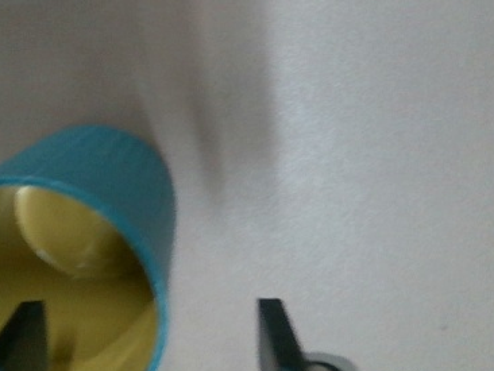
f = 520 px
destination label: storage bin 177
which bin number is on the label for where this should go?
bin 177
the depth at the cup at <115, 177>? I need it in centimetres.
I'd estimate 16.2 centimetres.
By how much, and which way, is the cup at <115, 177> off to the side of the gripper? I need it in centimetres.
Approximately 1.1 centimetres to the left.
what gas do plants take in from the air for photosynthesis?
carbon dioxide
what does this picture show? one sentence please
it's a blurry close-up of a blue and yellow cup-like thing on a pale grey surface, with dark gripper tips at the bottom.
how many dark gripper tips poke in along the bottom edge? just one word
two
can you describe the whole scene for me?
a blue cup-like object with a yellow inside sits at the left edge, partly cut off by the frame. the rest is mostly a plain pale grey surface with a soft shadow near the top. dark gripper tips show at the bottom, and the picture is a bit blurry.
